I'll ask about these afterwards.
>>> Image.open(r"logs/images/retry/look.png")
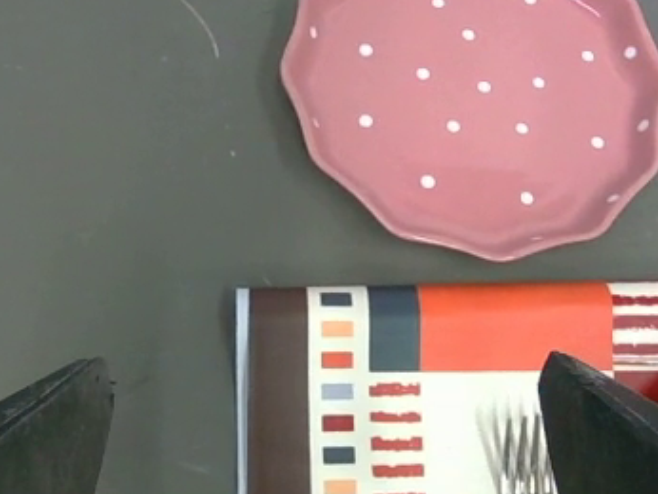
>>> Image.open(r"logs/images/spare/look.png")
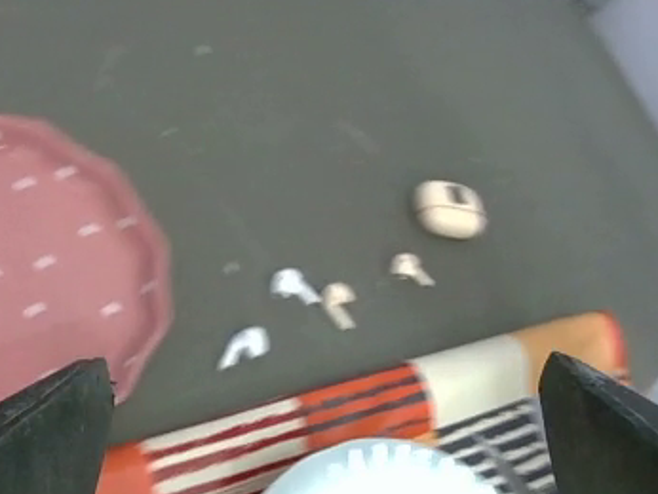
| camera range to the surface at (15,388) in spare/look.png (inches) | 14 |
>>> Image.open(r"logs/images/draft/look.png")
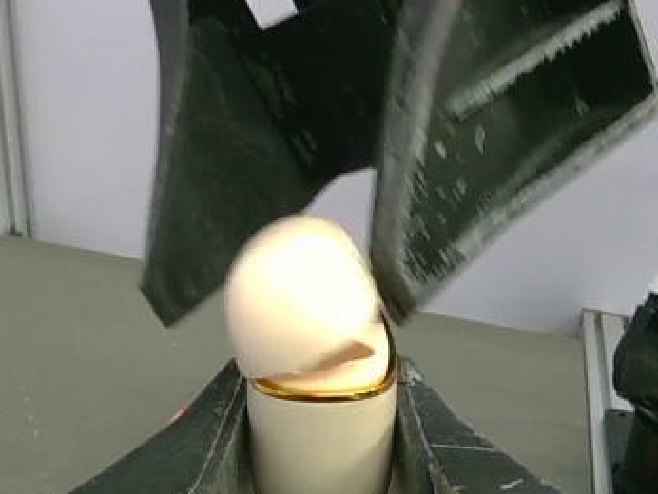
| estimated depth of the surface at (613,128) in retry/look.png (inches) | 15 |
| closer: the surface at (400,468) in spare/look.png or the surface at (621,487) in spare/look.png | surface at (621,487) in spare/look.png |
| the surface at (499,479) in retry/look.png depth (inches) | 13 |
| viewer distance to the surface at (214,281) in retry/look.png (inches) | 14 |
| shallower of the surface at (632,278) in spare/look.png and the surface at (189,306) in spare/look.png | surface at (189,306) in spare/look.png |
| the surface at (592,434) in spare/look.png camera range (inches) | 5 |
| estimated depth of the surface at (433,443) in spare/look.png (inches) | 18 |
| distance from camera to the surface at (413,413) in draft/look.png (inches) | 4 |
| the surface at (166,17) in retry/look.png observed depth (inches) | 16 |
